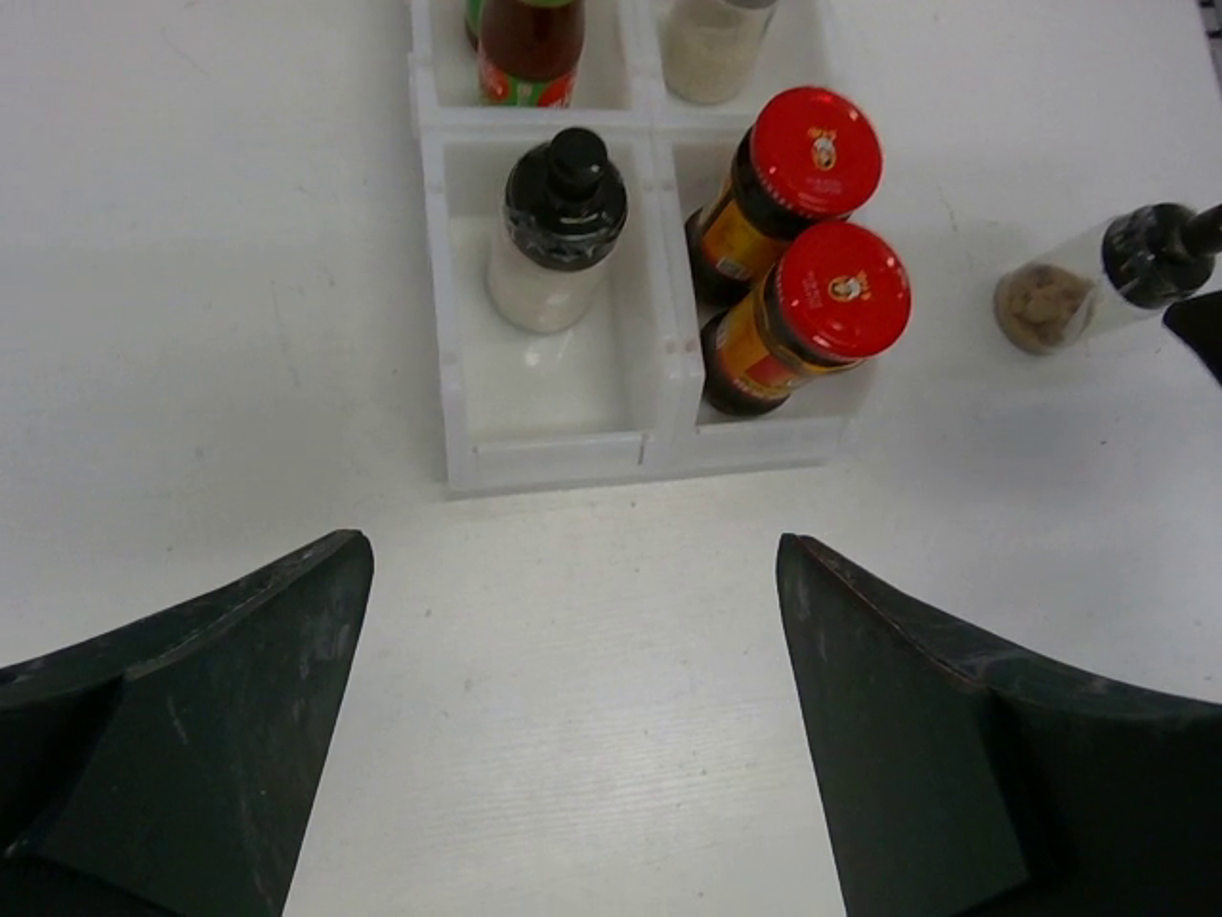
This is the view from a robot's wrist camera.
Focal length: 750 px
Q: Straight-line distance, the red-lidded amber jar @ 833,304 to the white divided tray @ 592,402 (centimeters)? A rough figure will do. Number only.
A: 16
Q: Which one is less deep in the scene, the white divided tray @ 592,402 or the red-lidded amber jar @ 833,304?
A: red-lidded amber jar
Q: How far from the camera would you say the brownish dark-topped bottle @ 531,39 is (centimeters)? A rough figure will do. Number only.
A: 36
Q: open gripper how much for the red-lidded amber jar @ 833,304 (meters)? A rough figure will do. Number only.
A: 0.06
